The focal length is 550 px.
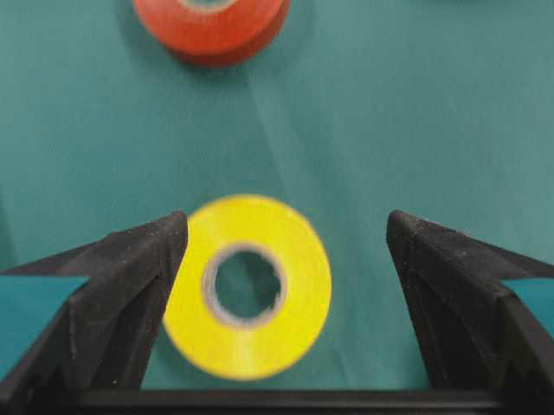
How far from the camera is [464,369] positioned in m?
0.122

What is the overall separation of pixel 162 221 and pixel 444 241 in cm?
7.3

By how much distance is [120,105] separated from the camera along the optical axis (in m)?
0.265

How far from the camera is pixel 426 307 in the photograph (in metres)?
0.136

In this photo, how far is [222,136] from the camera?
0.260 metres

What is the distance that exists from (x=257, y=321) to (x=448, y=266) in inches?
5.09

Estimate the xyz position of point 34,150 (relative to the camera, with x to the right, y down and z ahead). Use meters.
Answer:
(-0.113, -0.025, 0.265)

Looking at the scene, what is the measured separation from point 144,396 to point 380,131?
20.0 cm

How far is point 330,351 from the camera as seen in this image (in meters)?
0.245

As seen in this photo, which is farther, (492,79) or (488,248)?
(492,79)

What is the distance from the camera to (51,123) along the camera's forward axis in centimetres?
26.6

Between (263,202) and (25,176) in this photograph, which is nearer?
(263,202)

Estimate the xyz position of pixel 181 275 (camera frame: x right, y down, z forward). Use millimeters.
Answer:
(-37, 31, 235)

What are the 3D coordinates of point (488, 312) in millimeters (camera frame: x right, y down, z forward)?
(39, 19, 97)

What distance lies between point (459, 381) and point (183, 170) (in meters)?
0.170

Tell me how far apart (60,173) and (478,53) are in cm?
20.6

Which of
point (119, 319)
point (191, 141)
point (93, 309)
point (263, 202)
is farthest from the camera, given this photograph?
point (191, 141)

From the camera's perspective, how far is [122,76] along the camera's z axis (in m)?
0.267

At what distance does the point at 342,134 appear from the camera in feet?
0.843

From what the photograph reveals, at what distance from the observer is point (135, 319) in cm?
13.6

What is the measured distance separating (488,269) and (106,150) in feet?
0.657

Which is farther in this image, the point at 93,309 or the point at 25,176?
the point at 25,176

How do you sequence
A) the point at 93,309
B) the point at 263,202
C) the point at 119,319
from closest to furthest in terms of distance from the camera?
the point at 93,309
the point at 119,319
the point at 263,202
